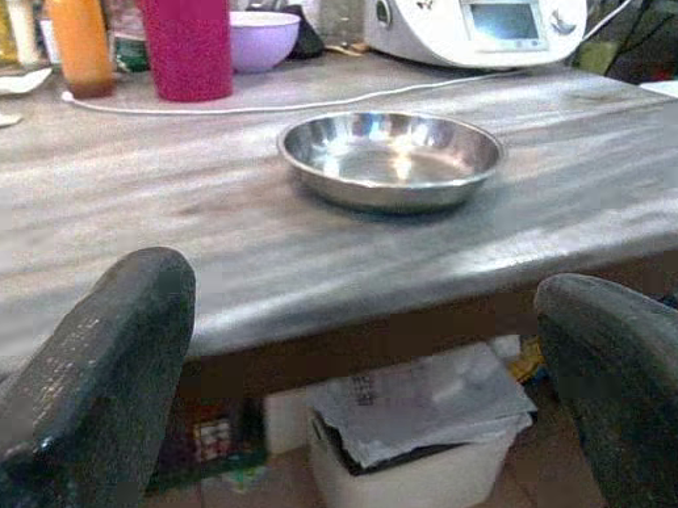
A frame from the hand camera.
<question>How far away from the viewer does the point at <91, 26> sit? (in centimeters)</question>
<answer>55</answer>
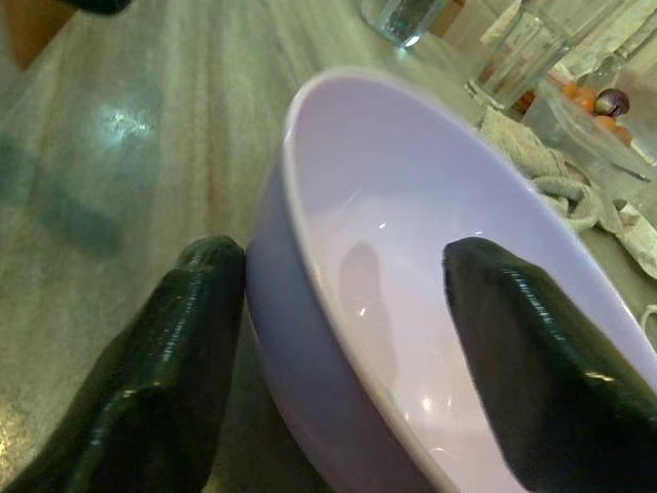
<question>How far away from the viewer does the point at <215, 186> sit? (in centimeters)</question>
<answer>16</answer>
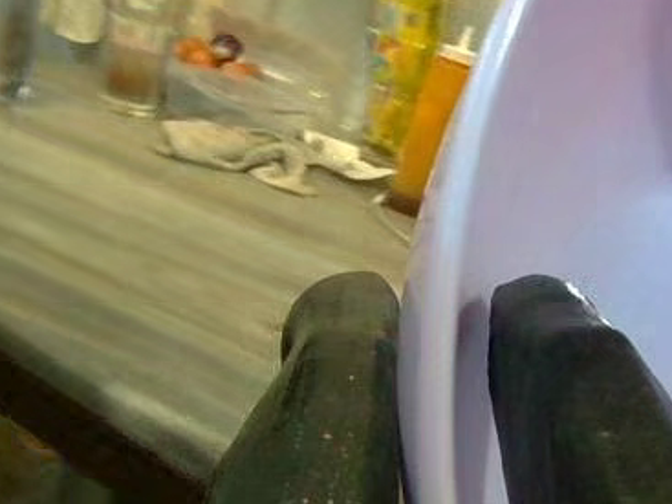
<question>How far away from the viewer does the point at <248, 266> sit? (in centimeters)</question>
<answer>54</answer>
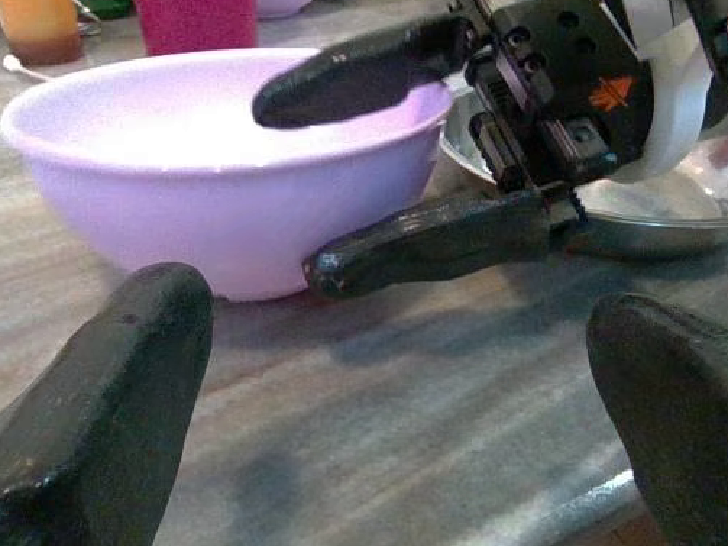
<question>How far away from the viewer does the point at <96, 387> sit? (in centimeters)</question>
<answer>6</answer>
